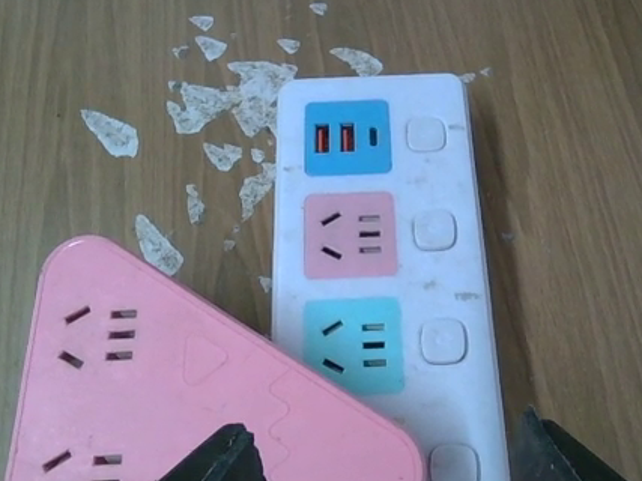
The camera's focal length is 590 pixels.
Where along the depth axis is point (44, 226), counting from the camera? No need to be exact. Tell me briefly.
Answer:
The distance from the camera to point (44, 226) is 27 centimeters.
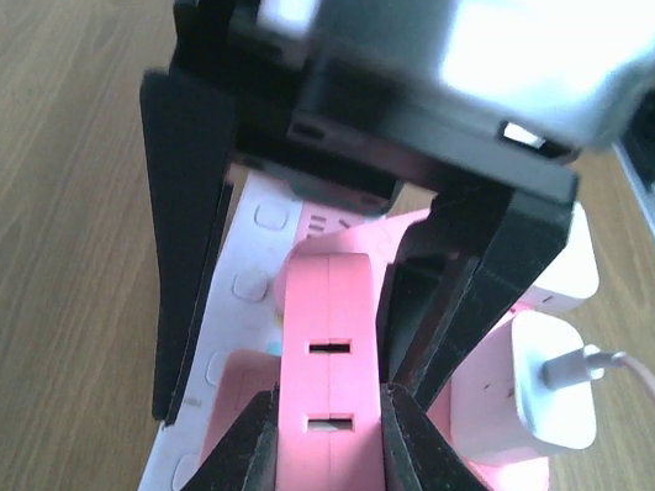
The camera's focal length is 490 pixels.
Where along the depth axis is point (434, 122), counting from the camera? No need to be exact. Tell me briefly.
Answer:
The distance from the camera to point (434, 122) is 11 centimeters.
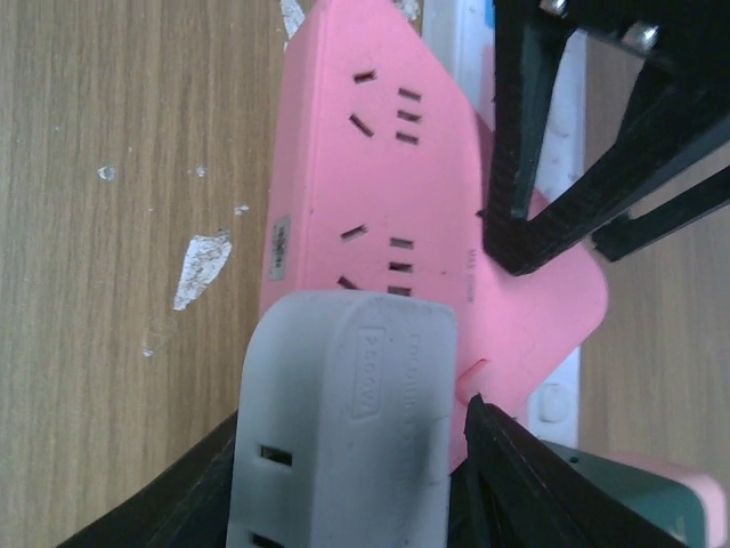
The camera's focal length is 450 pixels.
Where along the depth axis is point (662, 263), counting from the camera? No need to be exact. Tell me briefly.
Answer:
The distance from the camera to point (662, 263) is 29 centimeters.
